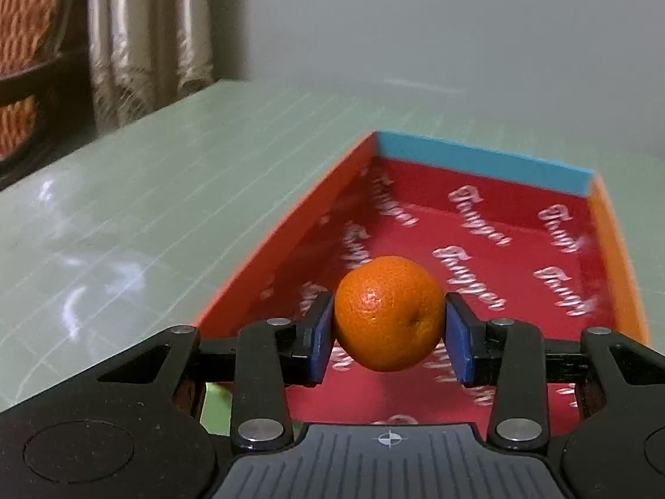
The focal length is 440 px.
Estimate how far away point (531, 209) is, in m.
0.320
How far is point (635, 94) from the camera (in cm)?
52.1
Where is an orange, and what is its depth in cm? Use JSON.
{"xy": [389, 304], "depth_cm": 12.6}
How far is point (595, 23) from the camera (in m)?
0.503
